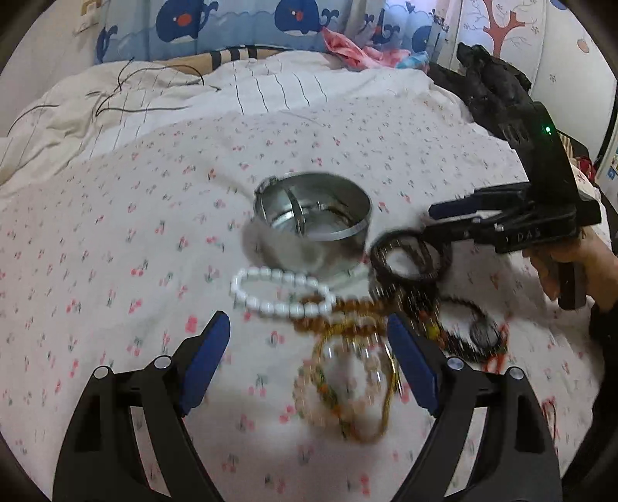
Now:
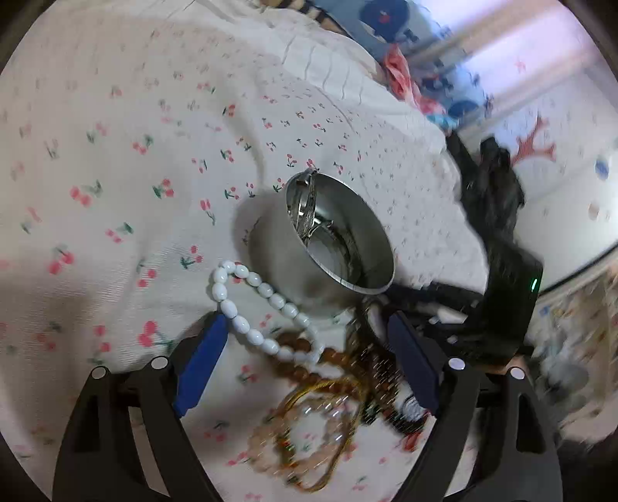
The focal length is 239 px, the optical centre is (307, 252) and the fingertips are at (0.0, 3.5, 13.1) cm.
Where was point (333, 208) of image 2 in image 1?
[317, 194]
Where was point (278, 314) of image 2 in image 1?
[289, 286]
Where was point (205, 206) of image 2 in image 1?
[213, 241]
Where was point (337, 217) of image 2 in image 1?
[326, 198]
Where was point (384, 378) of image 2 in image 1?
[420, 307]
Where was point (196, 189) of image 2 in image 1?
[202, 234]
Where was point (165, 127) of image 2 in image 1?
[171, 210]
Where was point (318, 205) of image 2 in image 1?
[301, 199]
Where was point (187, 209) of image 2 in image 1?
[200, 248]
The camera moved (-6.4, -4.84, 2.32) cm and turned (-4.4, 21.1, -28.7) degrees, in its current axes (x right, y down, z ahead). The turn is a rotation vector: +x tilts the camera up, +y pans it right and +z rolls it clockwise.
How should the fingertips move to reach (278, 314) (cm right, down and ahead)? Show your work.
Match in image 1: (289, 286)
Lens distortion: small
Corrected for the turn = (289, 286) rotated by (4.4, -21.1, 28.7) degrees = (186, 233)
Shift in x = 186 - 278 = -92 px
Pixels from centre = 186 - 307 = -121 px
Depth = (focal length * move right - pixels from centre * move ahead) / shift = (239 * (-6.4) - (-121) * 2.32) / (-92) = (-1529.6 - (-280.72)) / (-92) = -1248.88 / (-92) = 13.6 cm
Right of the camera = (x - centre x) * depth / focal length = (278 - 307) * 13.6 / 239 = -1.7 cm
Down from the camera = (y - centre y) * depth / focal length = (314 - 252) * 13.6 / 239 = 3.5 cm
From the fingertips = (right, down, depth) - fingertips = (-1.7, 3.5, 13.6) - (0.0, 3.5, 13.1) = (-1.7, 0.0, 0.5) cm
Is that point where the fingertips would close? maybe
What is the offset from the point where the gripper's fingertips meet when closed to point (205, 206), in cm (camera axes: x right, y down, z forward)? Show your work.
Match in image 1: (213, 241)
Lens distortion: small
Corrected for the turn = (213, 241) rotated by (4.4, -21.1, 28.7) degrees = (118, 137)
Shift in x = 118 - 205 = -87 px
Pixels from centre = 118 - 307 = -189 px
Depth = (focal length * move right - pixels from centre * move ahead) / shift = (239 * (-6.4) - (-189) * 2.32) / (-87) = (-1529.6 - (-438.48)) / (-87) = -1091.12 / (-87) = 12.5 cm
Right of the camera: about -5.8 cm
Down from the camera: about -2.6 cm
From the fingertips = (right, down, depth) - fingertips = (-5.8, -2.6, 12.5) - (0.0, 3.5, 13.1) = (-5.8, -6.1, -0.6) cm
Is that point where the fingertips would close? no
